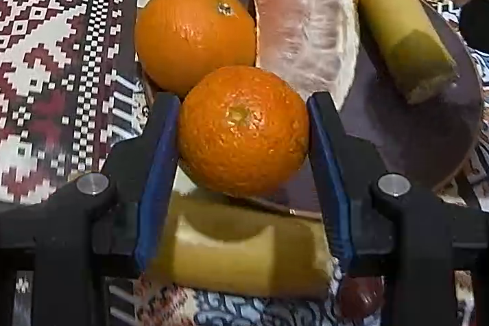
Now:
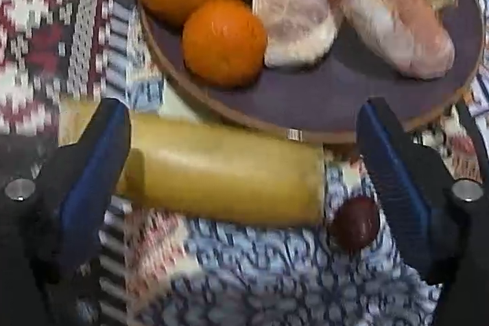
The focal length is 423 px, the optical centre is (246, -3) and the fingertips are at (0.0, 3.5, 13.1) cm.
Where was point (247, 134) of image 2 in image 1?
[254, 211]
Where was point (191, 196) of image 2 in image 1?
[200, 270]
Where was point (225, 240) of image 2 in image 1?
[234, 311]
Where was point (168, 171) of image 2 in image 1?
[179, 250]
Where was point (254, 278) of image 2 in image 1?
out of view
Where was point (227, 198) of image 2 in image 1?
[235, 271]
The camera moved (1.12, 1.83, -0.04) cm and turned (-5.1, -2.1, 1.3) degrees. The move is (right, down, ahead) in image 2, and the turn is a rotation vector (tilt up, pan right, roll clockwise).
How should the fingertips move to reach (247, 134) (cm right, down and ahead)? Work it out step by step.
Same point in image 1: (254, 211)
Lens distortion: too large to triangulate
Estimated depth ≈ 16.0 cm
Right of the camera ≈ 0.1 cm
Down from the camera ≈ 5.4 cm
From the fingertips = (right, down, depth) - fingertips = (0.1, 5.4, 16.0) - (0.0, 3.5, 13.1) = (0.1, 1.9, 2.9) cm
Between the fingers? no
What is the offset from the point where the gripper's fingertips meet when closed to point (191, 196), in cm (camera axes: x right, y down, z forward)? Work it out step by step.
Same point in image 1: (200, 270)
Lens distortion: significant, but it mostly cancels in the depth
Without the rotation = (200, 270) rotated by (5.1, 2.1, -1.3) degrees = (223, 219)
Parallax in x = 223 - 191 = 32 px
Pixels from centre = 223 - 246 = -23 px
Depth = (focal length * move right - pixels from centre * move ahead) / parallax = (423 * 1.12 - (-23) * (-0.04)) / 32 = (473.76 - 0.92) / 32 = 472.84 / 32 = 14.8 cm
Right of the camera ≈ -2.1 cm
Down from the camera ≈ 7.6 cm
From the fingertips = (right, down, depth) - fingertips = (-2.1, 7.6, 14.8) - (0.0, 3.5, 13.1) = (-2.1, 4.1, 1.7) cm
Between the fingers? no
